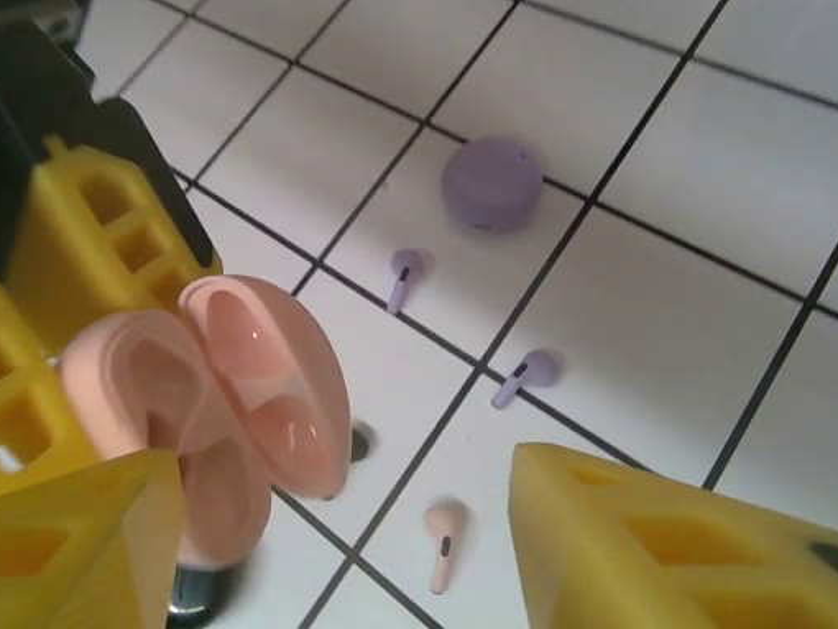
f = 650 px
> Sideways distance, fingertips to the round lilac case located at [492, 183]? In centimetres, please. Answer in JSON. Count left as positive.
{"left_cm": -7.6}
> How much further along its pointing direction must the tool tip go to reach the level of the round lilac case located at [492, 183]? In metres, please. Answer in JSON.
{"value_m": 0.227}
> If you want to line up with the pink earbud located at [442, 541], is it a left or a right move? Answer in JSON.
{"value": "right"}
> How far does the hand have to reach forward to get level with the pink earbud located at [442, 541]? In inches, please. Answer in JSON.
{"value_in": 4.6}
